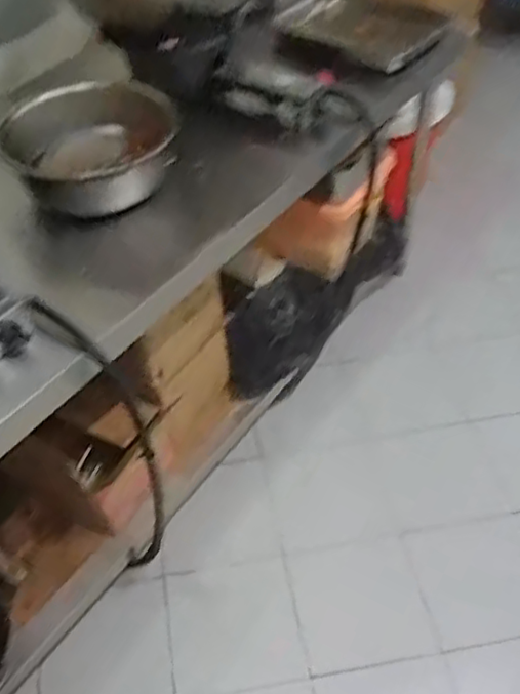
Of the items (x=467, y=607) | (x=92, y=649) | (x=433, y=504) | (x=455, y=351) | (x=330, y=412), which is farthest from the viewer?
(x=455, y=351)

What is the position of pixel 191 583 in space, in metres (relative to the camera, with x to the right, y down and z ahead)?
(-0.165, 0.571, 1.528)

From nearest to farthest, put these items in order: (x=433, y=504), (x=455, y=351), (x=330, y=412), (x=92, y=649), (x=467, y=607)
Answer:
(x=92, y=649)
(x=467, y=607)
(x=433, y=504)
(x=330, y=412)
(x=455, y=351)

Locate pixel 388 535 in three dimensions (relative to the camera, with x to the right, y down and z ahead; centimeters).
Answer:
(34.4, 50.6, 171.9)

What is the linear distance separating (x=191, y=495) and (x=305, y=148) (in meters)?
0.90

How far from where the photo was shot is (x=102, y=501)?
1441 mm

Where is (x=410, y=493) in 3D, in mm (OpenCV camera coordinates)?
(418, 408, 1790)

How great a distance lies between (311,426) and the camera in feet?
6.16

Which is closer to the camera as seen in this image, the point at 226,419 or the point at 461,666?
the point at 461,666

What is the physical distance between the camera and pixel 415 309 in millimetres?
2210

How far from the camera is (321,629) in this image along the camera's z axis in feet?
5.05

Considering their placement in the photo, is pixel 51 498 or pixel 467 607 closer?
pixel 51 498

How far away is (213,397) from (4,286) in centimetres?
59.8

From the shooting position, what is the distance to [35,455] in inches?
54.40

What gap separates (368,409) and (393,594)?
56.4 cm

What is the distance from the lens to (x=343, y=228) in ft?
6.29

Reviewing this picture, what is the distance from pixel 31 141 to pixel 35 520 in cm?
77.4

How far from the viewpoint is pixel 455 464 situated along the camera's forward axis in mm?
1830

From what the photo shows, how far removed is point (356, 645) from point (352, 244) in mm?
1128

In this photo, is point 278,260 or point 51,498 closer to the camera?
point 51,498

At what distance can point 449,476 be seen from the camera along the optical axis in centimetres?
181.7

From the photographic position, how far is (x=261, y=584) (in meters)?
1.58

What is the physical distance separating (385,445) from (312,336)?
1.322 ft
